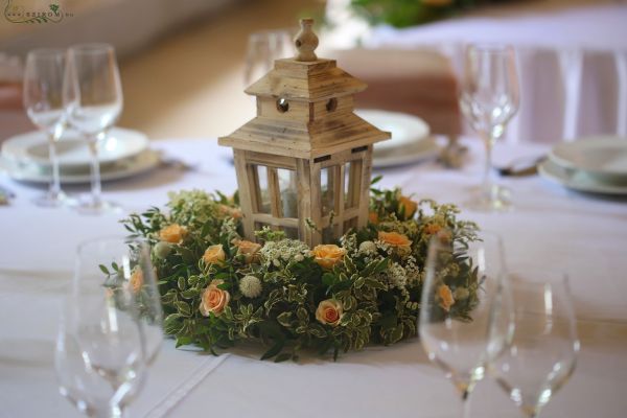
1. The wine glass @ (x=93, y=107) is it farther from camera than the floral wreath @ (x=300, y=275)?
Yep
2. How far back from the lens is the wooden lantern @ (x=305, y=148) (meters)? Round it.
1.4 m
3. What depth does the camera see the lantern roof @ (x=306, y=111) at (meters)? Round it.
1.4 m
